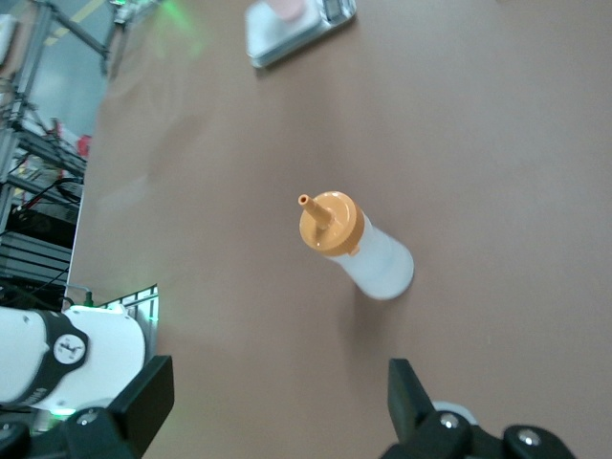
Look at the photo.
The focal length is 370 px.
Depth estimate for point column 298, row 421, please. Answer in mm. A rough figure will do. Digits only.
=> 419
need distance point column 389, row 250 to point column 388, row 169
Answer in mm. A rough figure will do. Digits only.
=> 146
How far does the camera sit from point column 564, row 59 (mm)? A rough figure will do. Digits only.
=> 420
